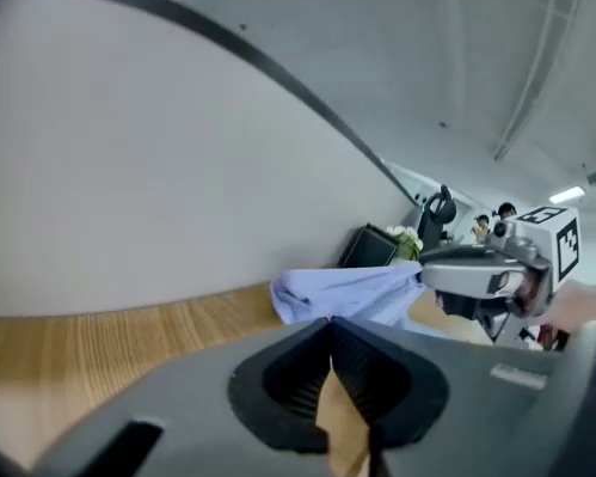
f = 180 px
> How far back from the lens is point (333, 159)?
23.5 cm
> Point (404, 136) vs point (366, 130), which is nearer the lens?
Point (404, 136)
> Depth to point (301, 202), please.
24.3 cm
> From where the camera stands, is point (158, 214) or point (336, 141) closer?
Point (158, 214)
